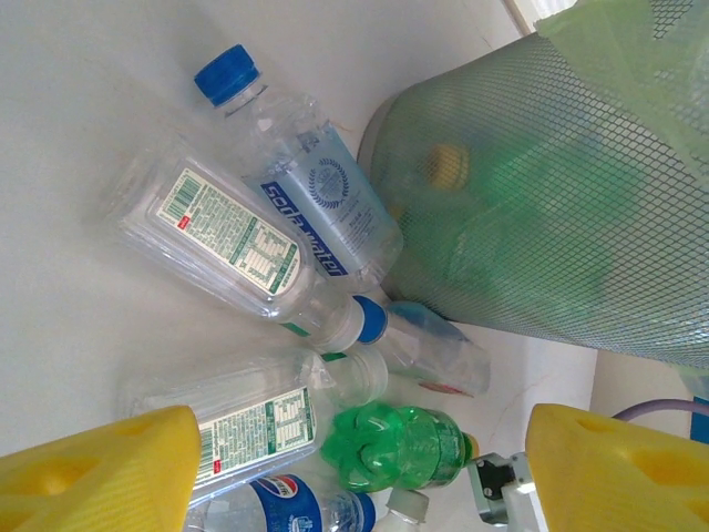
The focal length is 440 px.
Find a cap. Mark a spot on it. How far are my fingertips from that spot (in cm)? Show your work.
Where the fingertips would meet: pixel (362, 427), depth ≈ 9.4 cm
Cap: pixel (233, 71), depth ≈ 22.4 cm
Ahead = object depth - fingertip depth = 22.4 - 9.4 = 13.0 cm
Right of the fingertips ≈ -6.5 cm
Down from the fingertips ≈ -13.5 cm
Straight-line distance = √(ahead² + right² + down²) = √(13.0² + (-6.5)² + (-13.5)²) = 19.8 cm
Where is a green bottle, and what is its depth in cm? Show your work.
Pixel: (380, 446)
Opposite edges: (398, 408), (398, 488)
Size in the image = 488 - 408 = 80 px
True size ≈ 5.4 cm
Distance = focal length × true size / size in the image = 440 × 5.4 / 80 = 29.7 cm
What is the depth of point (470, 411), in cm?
46.1
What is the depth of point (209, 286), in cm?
21.1
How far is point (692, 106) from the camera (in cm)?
16.8
